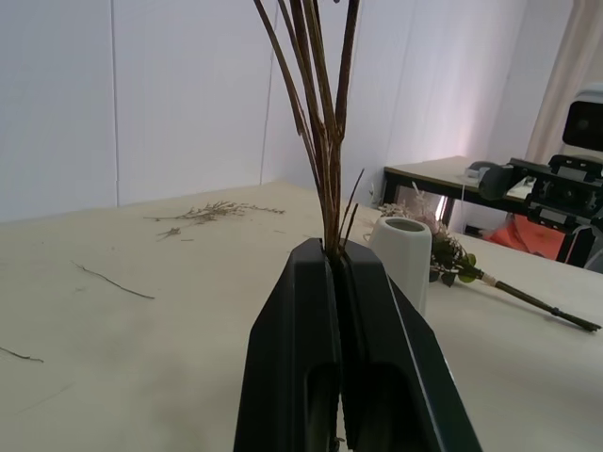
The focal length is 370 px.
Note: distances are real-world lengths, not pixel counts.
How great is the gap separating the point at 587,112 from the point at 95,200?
2.264ft

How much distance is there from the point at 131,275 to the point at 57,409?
0.204m

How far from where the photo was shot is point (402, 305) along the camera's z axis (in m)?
0.070

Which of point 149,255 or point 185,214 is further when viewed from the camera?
point 185,214

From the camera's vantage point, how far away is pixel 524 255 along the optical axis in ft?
2.382

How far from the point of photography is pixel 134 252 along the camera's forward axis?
19.73 inches

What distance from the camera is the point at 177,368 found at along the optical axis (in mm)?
305

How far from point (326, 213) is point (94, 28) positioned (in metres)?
0.654

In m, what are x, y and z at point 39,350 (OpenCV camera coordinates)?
(-0.216, 0.102, 0.302)

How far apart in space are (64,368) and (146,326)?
0.077 meters

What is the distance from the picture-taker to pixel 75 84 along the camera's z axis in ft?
1.890

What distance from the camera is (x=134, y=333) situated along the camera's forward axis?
341mm

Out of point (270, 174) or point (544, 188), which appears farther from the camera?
point (270, 174)

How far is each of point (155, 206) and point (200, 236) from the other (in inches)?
6.82

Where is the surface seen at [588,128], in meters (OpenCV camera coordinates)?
(0.221, -0.076, 0.287)

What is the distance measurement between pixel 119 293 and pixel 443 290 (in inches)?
16.07

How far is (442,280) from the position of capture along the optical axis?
52.7 centimetres

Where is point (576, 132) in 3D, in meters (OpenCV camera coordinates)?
(0.217, -0.075, 0.295)

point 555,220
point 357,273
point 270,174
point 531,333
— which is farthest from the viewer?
point 270,174

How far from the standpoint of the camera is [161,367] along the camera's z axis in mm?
304

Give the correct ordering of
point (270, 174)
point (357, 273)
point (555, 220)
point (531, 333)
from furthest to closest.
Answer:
point (270, 174), point (531, 333), point (555, 220), point (357, 273)

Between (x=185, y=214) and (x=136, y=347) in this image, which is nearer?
(x=136, y=347)

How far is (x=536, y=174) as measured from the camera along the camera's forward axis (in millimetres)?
305
